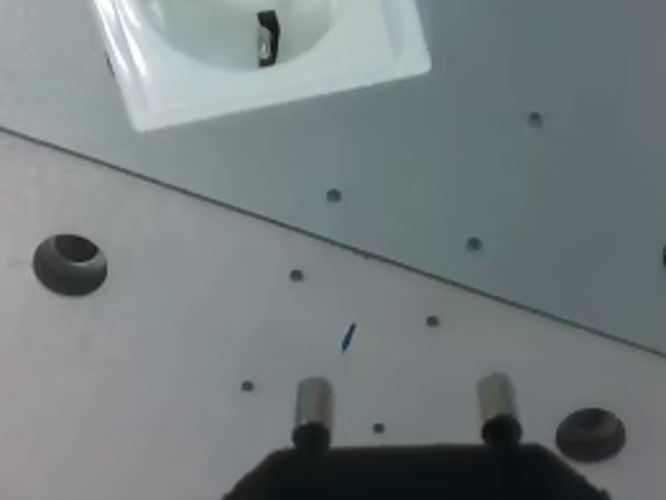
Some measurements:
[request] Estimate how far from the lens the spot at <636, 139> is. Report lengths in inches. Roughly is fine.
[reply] ~14 in.
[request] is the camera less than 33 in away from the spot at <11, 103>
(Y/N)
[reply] Y.
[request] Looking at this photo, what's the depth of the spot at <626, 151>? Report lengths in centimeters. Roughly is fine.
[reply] ~36 cm.
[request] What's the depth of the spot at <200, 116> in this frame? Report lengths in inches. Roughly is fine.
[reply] ~12 in.
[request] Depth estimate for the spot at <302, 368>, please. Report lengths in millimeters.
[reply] ~396 mm.
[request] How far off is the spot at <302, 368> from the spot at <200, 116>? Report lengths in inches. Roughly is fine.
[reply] ~4 in.
